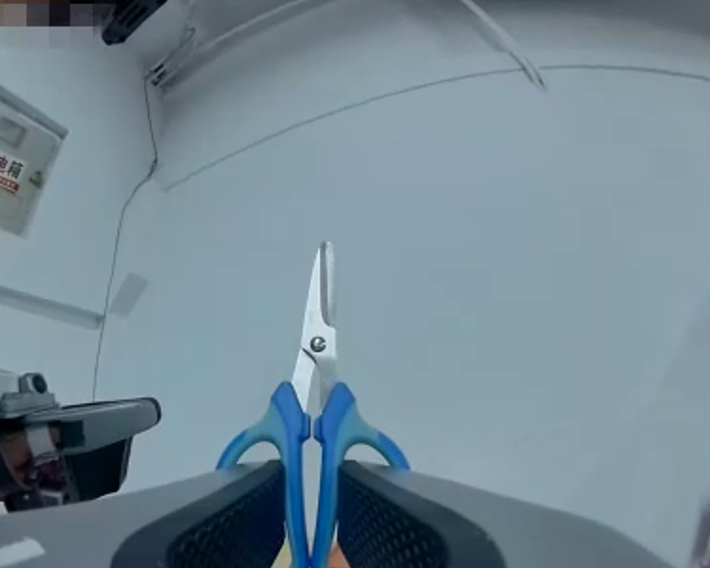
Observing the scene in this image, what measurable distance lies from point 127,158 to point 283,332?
1277 mm

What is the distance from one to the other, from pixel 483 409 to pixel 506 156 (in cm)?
73.3

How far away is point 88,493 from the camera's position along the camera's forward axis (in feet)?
0.521

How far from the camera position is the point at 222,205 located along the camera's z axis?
1.061m

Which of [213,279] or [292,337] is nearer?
[292,337]

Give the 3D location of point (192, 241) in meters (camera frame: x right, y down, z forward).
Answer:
(-0.648, -0.188, 1.041)

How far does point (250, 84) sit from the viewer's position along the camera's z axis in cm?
130.1

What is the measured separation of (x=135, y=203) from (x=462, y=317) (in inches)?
56.52

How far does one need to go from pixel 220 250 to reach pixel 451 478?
1013 millimetres

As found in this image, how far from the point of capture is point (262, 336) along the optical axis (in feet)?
2.684

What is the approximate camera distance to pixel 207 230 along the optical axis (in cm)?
103.7

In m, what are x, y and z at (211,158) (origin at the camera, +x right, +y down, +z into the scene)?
(-0.642, -0.602, 1.183)

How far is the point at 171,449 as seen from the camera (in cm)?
75.3

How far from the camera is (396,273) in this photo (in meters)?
0.784

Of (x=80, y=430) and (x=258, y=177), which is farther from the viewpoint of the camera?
(x=258, y=177)

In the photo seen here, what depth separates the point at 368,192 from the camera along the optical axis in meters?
0.902

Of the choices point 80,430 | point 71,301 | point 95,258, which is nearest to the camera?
point 80,430
